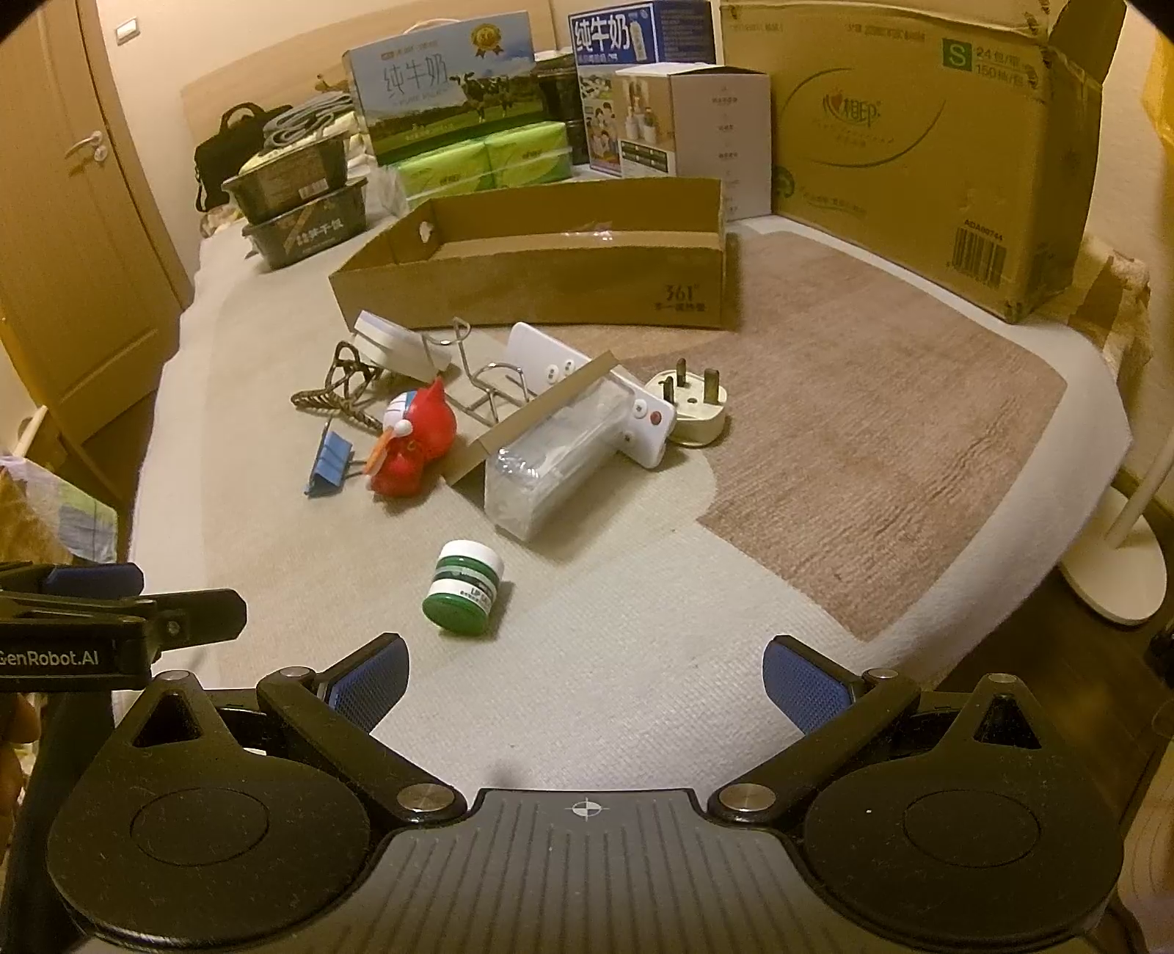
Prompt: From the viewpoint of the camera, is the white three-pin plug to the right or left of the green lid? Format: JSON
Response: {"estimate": "right"}

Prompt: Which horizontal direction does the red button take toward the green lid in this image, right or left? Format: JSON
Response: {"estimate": "left"}

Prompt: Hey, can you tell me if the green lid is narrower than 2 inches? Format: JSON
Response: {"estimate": true}

